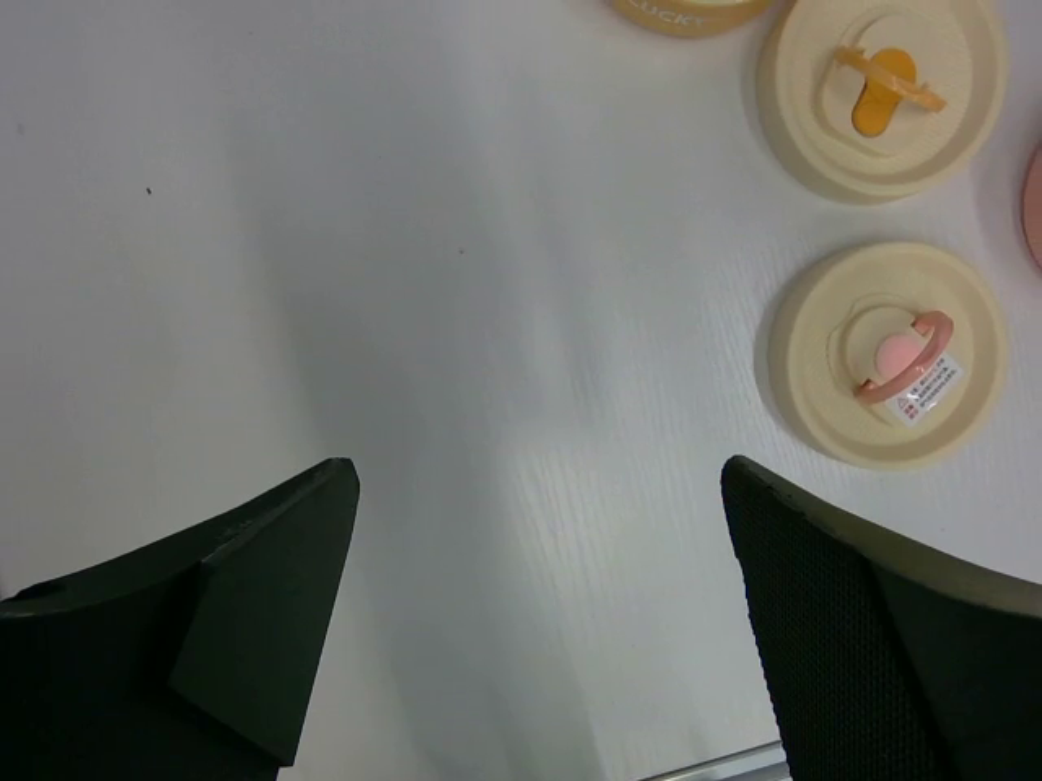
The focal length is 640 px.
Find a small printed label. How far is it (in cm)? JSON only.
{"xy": [914, 405], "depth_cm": 31.6}
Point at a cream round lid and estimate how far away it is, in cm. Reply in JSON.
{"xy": [888, 337], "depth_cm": 31.2}
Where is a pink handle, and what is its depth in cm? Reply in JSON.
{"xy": [935, 321], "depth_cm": 30.2}
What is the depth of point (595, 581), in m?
0.332
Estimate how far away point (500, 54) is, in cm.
30.4
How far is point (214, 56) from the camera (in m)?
0.296
